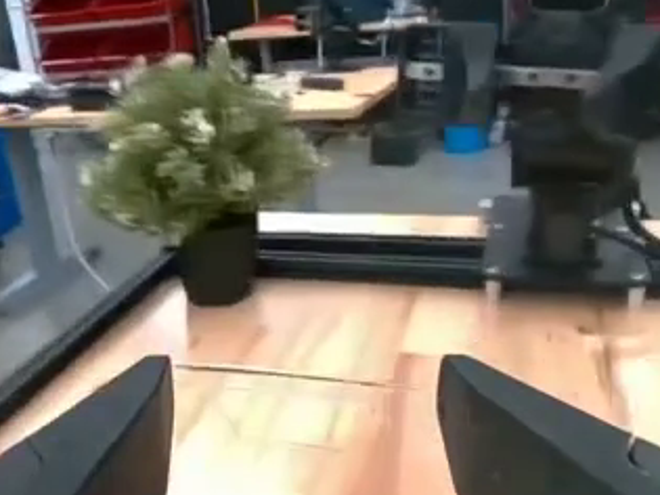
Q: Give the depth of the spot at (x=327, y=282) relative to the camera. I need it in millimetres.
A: 648
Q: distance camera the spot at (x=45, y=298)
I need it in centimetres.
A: 288.0
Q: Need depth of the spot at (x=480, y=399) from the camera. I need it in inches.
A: 3.7
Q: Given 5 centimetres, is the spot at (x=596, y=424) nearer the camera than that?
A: nope
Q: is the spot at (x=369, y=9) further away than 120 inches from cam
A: yep
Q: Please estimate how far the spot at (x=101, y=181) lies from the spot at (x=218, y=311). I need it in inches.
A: 6.1
